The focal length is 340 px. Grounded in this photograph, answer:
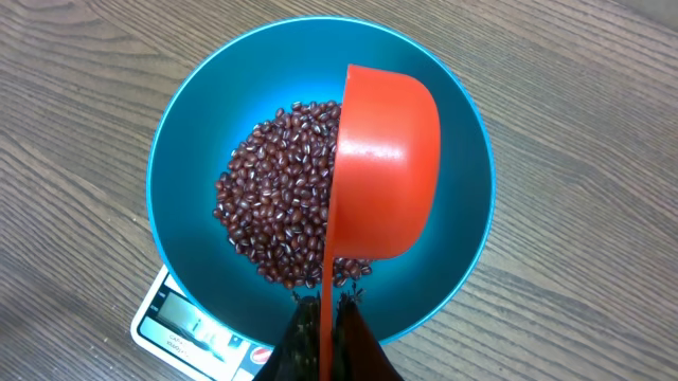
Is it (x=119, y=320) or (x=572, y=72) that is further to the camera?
(x=572, y=72)

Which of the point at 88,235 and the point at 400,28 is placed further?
the point at 400,28

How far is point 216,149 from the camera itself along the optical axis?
0.210 m

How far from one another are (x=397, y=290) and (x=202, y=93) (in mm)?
151

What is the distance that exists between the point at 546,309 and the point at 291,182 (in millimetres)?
208

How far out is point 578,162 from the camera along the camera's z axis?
0.273 metres

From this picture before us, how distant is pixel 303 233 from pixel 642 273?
259mm

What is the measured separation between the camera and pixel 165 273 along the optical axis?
0.235m

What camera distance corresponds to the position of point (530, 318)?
25.0 centimetres

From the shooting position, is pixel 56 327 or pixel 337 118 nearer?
pixel 337 118

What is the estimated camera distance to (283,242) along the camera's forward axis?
0.205 m

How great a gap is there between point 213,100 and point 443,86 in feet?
0.408

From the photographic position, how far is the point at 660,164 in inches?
10.76

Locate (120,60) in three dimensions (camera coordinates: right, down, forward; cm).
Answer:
(-18.2, -10.8, 28.7)

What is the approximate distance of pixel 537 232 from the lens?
26.2cm

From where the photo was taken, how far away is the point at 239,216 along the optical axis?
21.0 cm

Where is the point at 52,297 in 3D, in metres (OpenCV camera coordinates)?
(-0.209, 0.080, 0.250)

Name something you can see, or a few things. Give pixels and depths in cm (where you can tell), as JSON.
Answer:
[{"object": "blue bowl", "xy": [191, 138], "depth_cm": 18.6}, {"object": "orange scoop", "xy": [387, 159]}]
